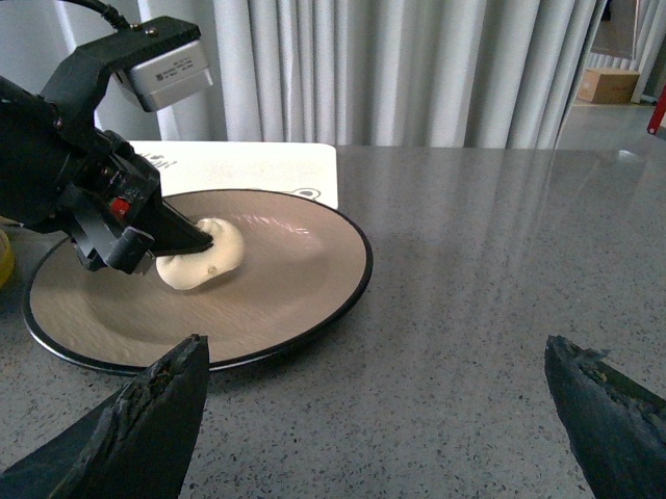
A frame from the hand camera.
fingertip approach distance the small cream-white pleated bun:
16.2 centimeters
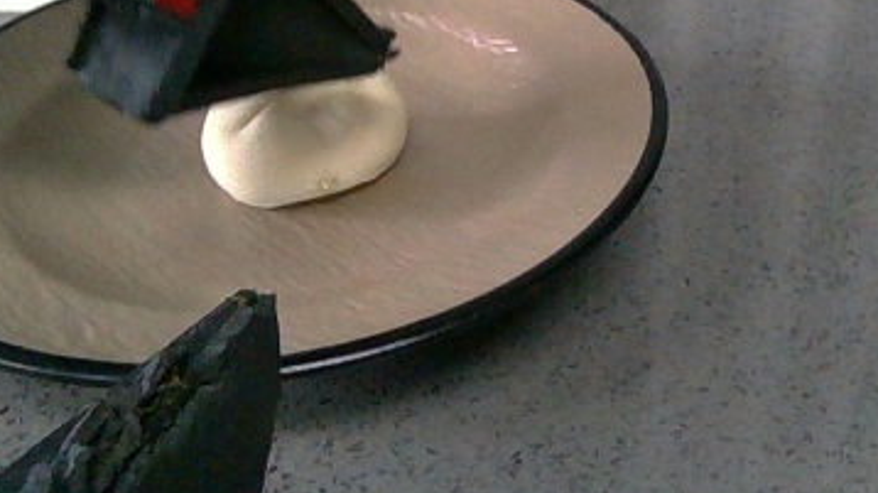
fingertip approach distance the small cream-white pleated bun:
15.7 centimeters
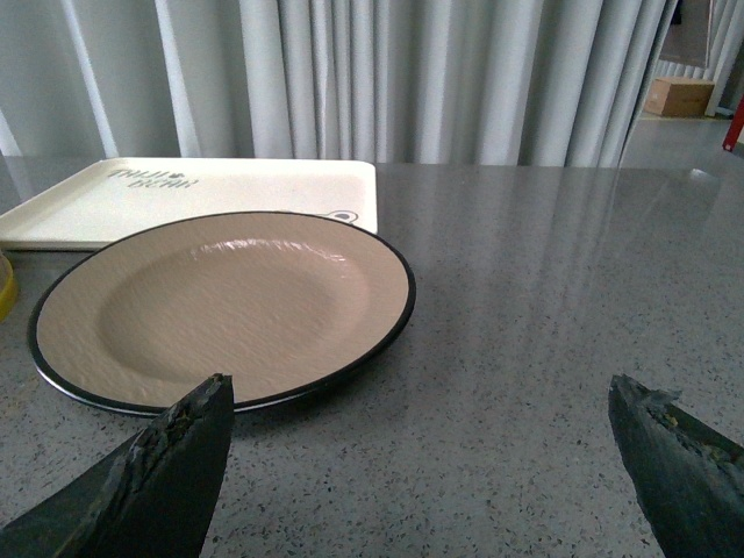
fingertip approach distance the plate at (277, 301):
19.9 centimeters
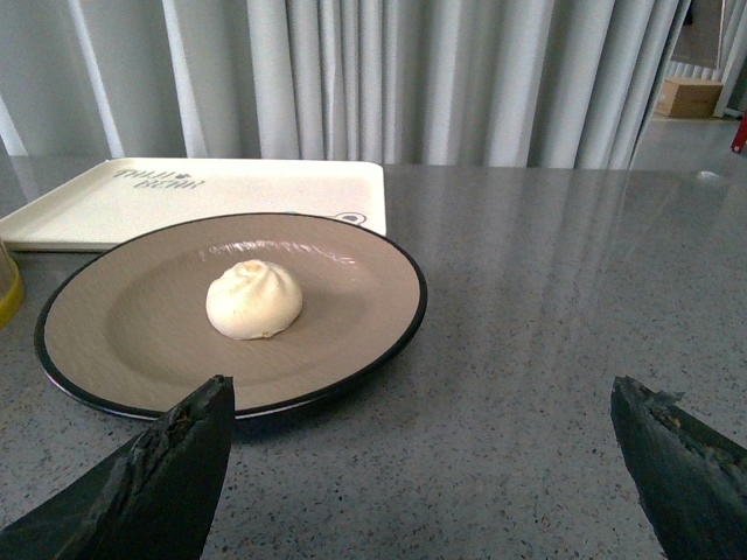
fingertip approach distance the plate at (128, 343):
13.7 centimeters
